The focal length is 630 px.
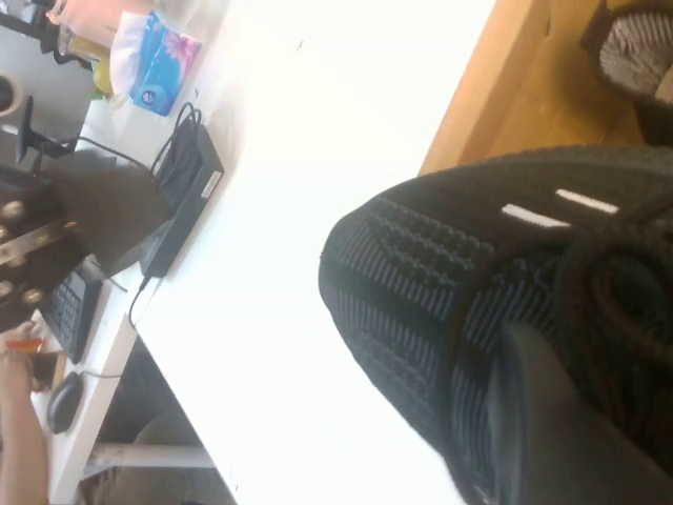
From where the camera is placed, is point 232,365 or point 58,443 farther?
point 58,443

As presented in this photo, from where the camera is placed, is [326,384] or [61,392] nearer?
[326,384]

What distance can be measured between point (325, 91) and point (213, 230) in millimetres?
244

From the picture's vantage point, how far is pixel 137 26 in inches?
40.79

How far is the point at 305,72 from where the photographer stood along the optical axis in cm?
74.1

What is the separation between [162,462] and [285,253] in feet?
2.43

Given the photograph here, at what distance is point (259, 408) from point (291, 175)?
0.844 feet

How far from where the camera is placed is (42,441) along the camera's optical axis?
111.4cm

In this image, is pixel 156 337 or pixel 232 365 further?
pixel 156 337

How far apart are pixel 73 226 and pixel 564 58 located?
0.916 ft

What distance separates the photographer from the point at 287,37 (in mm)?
799

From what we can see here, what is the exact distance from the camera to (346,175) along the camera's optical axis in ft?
2.07

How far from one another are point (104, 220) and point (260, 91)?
57.1 centimetres

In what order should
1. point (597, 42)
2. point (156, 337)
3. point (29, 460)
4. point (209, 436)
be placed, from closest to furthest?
point (597, 42) < point (209, 436) < point (156, 337) < point (29, 460)

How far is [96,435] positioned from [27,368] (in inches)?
8.11

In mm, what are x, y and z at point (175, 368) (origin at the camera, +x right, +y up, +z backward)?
(-196, -140, -815)

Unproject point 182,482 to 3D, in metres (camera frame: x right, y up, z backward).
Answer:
(-0.301, -0.463, -1.325)

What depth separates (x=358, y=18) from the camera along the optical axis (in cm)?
68.3

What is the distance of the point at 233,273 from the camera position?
75.8 centimetres

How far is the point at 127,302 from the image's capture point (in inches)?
39.23

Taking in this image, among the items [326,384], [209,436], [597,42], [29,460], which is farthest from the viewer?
[29,460]

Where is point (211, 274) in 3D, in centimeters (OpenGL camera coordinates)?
(-14.6, -1.8, -80.1)

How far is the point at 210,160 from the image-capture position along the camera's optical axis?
0.84m
